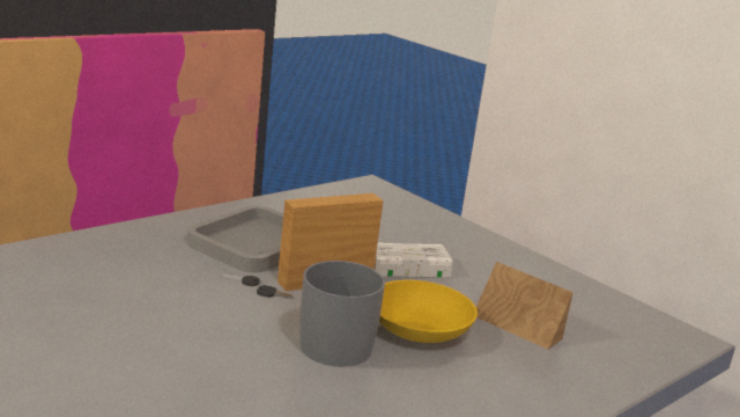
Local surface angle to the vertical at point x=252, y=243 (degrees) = 90 degrees
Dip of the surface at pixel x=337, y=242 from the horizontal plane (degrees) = 90 degrees
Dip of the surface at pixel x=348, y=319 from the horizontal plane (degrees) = 89 degrees
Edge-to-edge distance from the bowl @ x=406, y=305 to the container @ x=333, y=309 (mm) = 7mm
